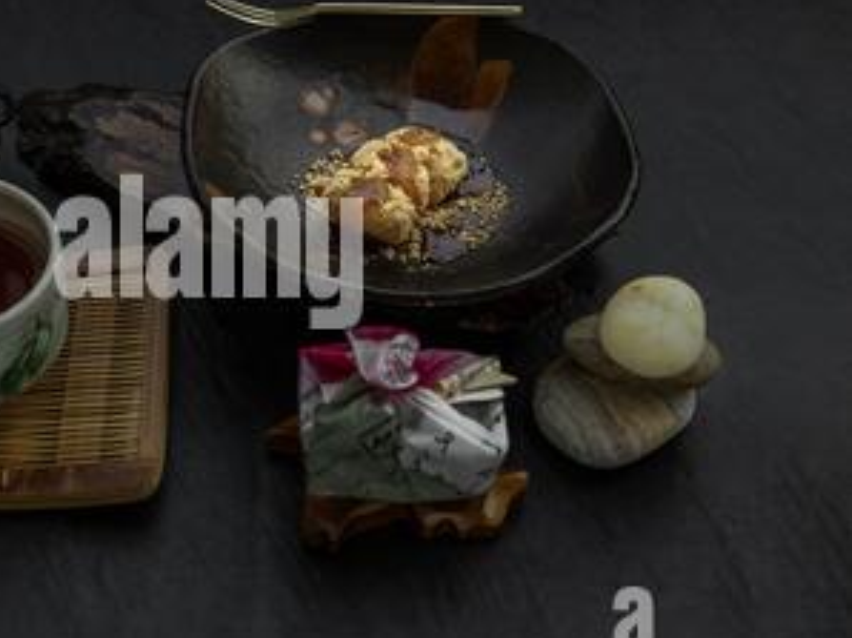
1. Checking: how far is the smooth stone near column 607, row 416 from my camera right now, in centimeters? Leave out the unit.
90.7
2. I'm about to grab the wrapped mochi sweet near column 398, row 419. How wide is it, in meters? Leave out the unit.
0.068
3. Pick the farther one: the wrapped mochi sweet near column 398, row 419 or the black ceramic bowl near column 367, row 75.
black ceramic bowl
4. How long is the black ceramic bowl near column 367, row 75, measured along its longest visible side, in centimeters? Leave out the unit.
16.4
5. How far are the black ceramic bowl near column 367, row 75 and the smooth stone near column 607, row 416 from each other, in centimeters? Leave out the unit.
17.4
